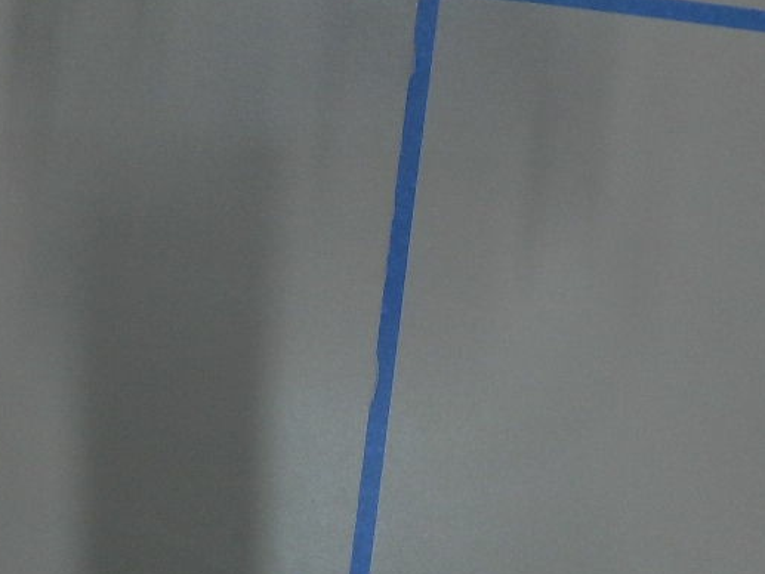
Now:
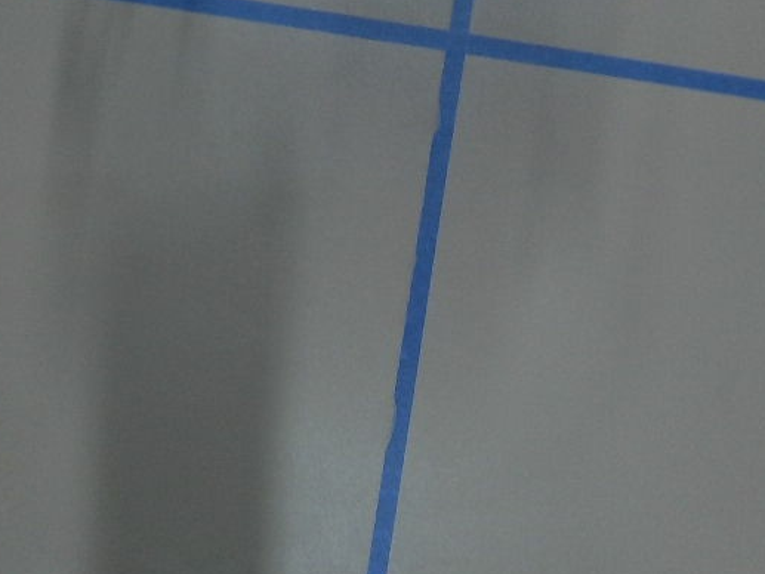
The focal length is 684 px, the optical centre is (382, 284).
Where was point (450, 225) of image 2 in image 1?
[429, 175]
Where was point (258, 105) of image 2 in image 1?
[223, 54]
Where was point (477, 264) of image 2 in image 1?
[458, 214]
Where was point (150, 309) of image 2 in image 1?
[119, 272]
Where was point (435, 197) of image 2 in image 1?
[413, 145]
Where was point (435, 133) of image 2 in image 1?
[411, 78]
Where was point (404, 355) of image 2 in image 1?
[385, 312]
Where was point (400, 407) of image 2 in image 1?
[382, 366]
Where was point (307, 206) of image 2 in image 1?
[278, 159]
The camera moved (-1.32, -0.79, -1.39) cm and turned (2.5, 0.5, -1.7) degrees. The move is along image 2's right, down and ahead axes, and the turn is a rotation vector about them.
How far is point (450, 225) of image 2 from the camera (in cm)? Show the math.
Match in image 1: (429, 175)
Lens distortion: small
With the camera's turn undone = (429, 175) rotated by (-2.5, -0.5, 1.7) degrees = (425, 207)
Disparity in x = 425 − 450 = -25 px
Pixels from centre = 425 − 382 = 43 px
Depth = (focal length × move right − pixels from centre × move ahead) ÷ disparity = (684 × (-1.32) − 43 × (-1.39)) ÷ (-25) = (-902.88 − (-59.77)) ÷ (-25) = -843.11 ÷ (-25) = 33.7 cm
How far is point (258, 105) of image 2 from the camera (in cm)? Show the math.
Match in image 1: (223, 54)
Lens distortion: small
With the camera's turn undone = (223, 54) rotated by (-2.5, -0.5, 1.7) degrees = (225, 82)
Disparity in x = 225 − 258 = -33 px
Pixels from centre = 225 − 382 = -157 px
Depth = (focal length × move right − pixels from centre × move ahead) ÷ disparity = (684 × (-1.32) − (-157) × (-1.39)) ÷ (-33) = (-902.88 − 218.23) ÷ (-33) = -1121.11 ÷ (-33) = 34.0 cm
